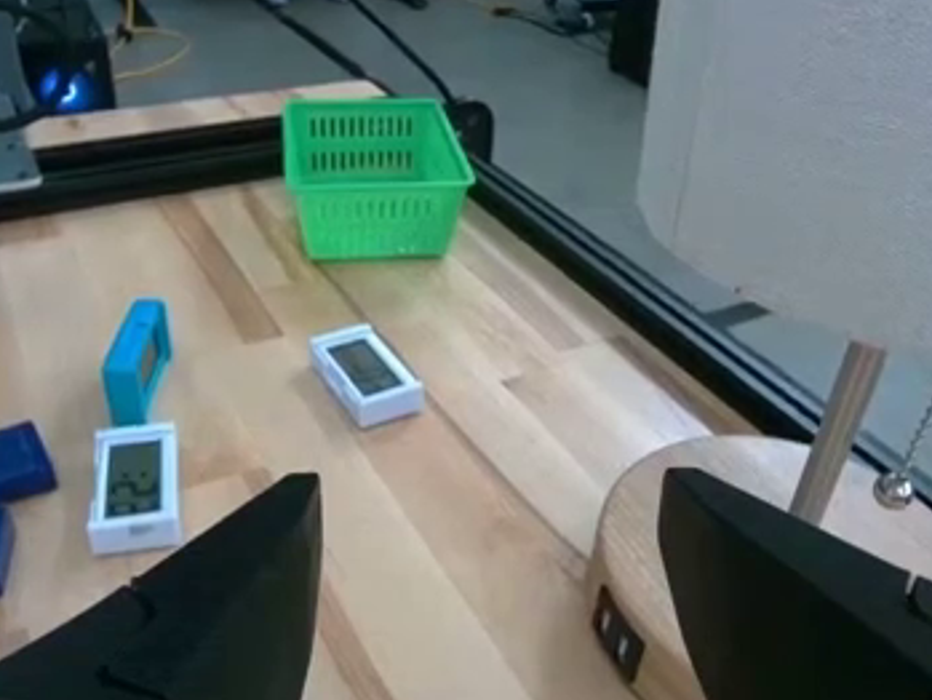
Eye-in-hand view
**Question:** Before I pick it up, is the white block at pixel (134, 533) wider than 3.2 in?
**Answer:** no

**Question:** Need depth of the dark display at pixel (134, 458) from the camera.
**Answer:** 376 mm

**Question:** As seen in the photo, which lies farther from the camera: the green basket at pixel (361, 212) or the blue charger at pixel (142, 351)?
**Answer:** the green basket

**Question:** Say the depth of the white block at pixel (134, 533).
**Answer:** 346 mm

